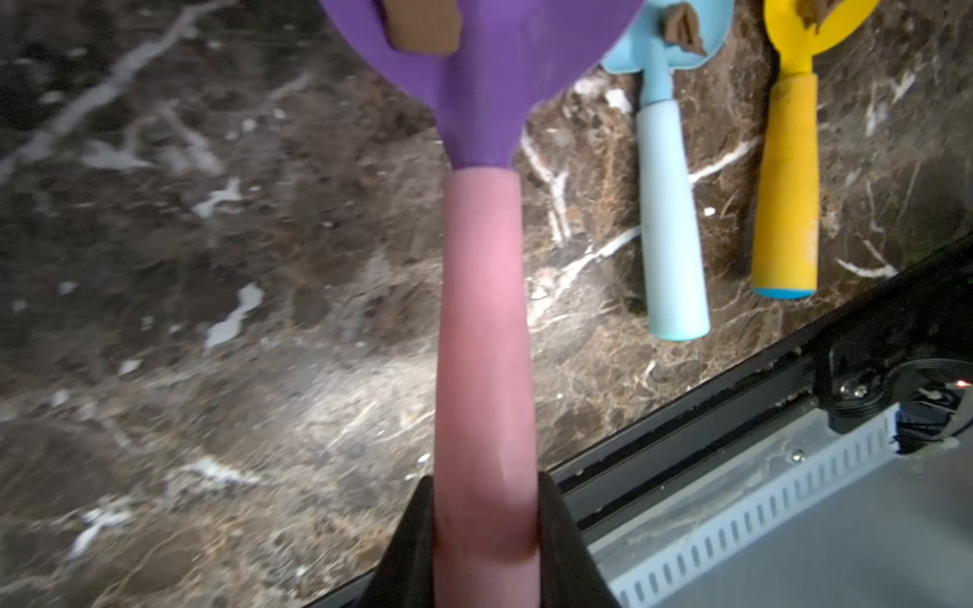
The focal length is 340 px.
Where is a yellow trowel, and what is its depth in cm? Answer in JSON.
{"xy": [809, 26], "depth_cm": 17.0}
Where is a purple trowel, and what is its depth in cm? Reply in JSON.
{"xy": [488, 577], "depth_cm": 6.4}
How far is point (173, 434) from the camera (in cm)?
14.4
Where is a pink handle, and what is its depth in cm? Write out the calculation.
Position in the image: (484, 480)
Edges: (437, 387), (532, 387)
Span in pixels = 532 − 437 = 95 px
Actual span ≈ 2.0 cm
Depth = focal length × actual span / span in pixels = 340 × 2.0 / 95 = 7.2 cm
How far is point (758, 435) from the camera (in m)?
0.221
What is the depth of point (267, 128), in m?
0.132
